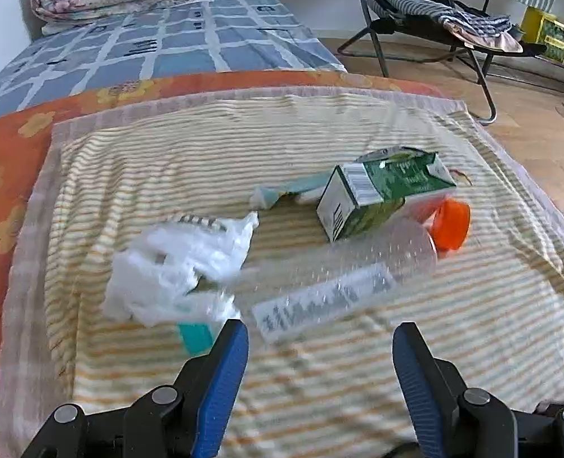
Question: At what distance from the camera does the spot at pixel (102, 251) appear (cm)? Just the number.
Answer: 27.1

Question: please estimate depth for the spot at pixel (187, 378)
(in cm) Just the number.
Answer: 8.8

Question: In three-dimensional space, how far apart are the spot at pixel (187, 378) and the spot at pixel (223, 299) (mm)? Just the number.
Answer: 121

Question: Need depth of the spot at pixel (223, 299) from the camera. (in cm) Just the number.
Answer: 20.9

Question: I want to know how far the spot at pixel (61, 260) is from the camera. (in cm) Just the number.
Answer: 26.0

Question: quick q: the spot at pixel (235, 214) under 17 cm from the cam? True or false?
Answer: false

